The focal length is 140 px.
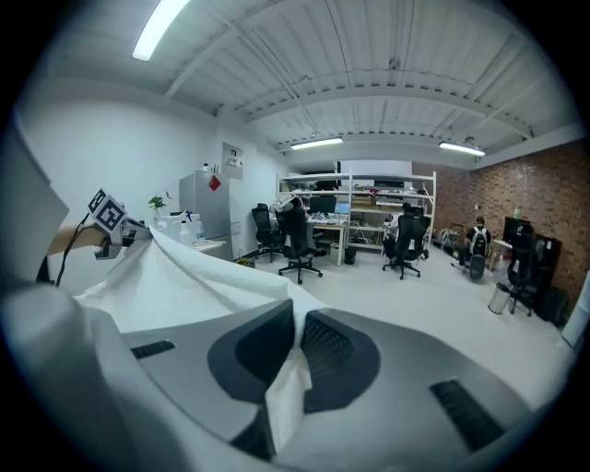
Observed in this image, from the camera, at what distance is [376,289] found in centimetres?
164.9

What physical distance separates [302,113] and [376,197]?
7.560 ft

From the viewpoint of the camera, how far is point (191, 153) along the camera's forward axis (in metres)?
1.522

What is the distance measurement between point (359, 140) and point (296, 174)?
2.012m

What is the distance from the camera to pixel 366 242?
3.081m

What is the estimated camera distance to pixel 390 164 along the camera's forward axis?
4.478 meters

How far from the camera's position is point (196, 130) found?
148.6cm

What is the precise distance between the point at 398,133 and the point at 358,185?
1567mm

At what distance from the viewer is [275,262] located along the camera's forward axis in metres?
2.532

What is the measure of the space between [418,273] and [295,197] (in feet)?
7.909

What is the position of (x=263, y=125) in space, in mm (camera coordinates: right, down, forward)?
(-751, -2370, 2476)

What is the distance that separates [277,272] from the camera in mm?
2155

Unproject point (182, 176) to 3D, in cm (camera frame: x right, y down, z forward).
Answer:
(-159.7, -81.0, 148.4)

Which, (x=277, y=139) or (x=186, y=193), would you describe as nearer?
(x=186, y=193)

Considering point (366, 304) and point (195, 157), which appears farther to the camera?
point (195, 157)

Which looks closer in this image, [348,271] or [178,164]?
[178,164]

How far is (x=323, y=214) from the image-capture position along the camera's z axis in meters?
2.890

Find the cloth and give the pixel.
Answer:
[175, 277]
